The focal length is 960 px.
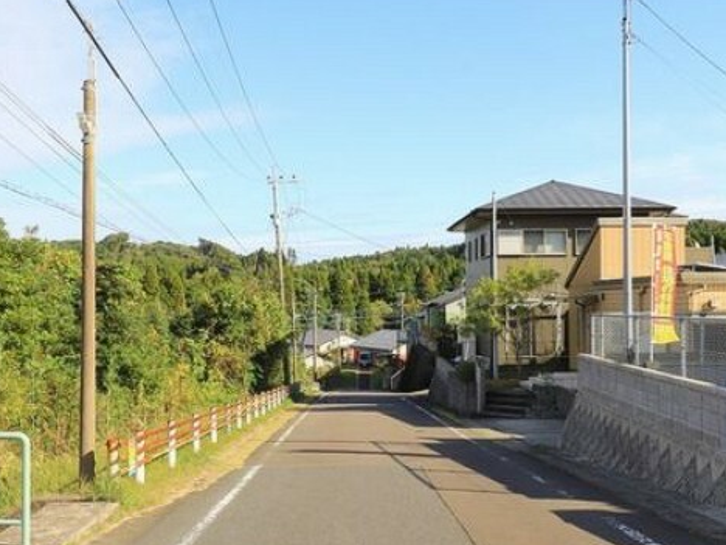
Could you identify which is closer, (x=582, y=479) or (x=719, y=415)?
(x=719, y=415)

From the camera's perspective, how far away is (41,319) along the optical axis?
2355cm

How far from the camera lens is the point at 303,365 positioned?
7327cm

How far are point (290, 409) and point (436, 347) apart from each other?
57.5ft

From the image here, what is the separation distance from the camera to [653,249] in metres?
25.2

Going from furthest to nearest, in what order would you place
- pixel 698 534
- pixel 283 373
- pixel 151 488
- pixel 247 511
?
1. pixel 283 373
2. pixel 151 488
3. pixel 247 511
4. pixel 698 534

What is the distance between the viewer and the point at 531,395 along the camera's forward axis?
35666 millimetres

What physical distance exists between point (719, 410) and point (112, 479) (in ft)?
27.4

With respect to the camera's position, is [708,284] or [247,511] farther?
[708,284]

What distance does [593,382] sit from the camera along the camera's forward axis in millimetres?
21303

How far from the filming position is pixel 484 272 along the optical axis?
48.6 metres

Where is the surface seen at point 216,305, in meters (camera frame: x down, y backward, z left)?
(1.54, -44.71, 6.83)

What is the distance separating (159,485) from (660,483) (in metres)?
7.68

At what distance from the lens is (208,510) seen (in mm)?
12302

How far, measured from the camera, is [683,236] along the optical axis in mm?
30596

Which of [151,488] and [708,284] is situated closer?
[151,488]

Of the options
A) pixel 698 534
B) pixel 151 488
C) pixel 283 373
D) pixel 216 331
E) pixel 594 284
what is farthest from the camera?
pixel 283 373

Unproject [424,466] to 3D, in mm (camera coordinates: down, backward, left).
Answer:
(3541, -17355, -1117)

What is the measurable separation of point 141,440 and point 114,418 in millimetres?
7390

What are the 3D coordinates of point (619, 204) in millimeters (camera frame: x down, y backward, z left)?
(-3295, -47115, -12519)

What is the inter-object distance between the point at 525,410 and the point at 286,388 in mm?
20054

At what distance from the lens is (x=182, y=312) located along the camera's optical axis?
44.9 m

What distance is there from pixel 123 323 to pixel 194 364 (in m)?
10.7
